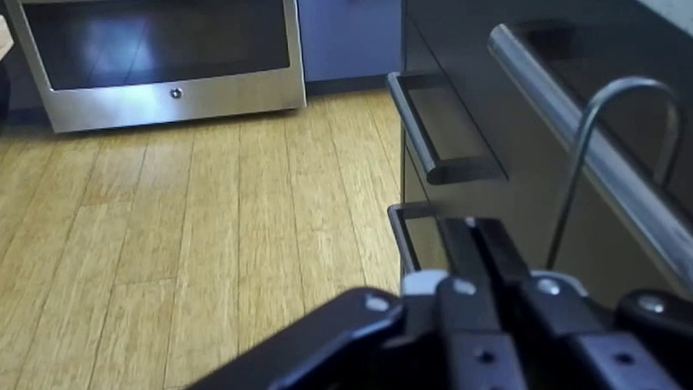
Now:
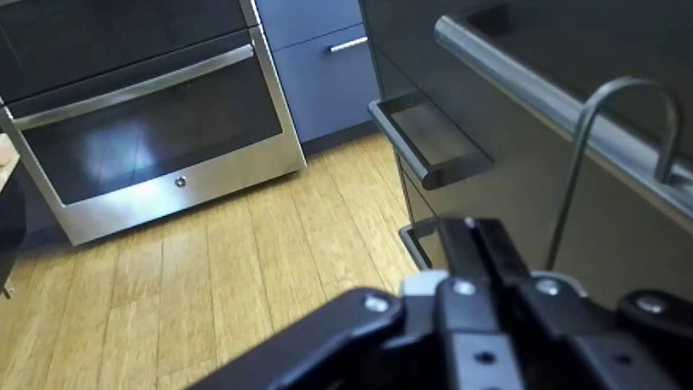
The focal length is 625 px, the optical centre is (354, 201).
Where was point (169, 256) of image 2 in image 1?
[149, 165]
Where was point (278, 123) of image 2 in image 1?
[287, 56]
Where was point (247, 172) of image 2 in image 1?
[245, 99]
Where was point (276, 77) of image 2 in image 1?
[295, 9]
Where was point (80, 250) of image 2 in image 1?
[60, 139]
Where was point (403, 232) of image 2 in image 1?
[392, 210]
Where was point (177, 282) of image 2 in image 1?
[152, 195]
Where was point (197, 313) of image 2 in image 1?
[166, 230]
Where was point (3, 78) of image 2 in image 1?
out of view
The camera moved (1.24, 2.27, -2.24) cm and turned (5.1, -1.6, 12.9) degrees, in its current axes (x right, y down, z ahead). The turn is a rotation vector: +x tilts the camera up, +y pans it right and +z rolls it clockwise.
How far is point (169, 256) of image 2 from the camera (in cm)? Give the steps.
In image 1: (149, 165)
Lens distortion: small
Without the rotation = (149, 165) rotated by (-5.1, 1.6, -12.9) degrees = (171, 265)
Disparity in y = 265 − 256 = 9 px, too small to triangulate
Depth by eye ≈ 168.0 cm
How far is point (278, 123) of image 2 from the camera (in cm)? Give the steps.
In image 1: (287, 56)
Lens distortion: small
Without the rotation = (287, 56) rotated by (-5.1, 1.6, -12.9) degrees = (281, 130)
Disparity in y = 130 − 123 = 7 px, too small to triangulate
Depth by eye ≈ 180.0 cm
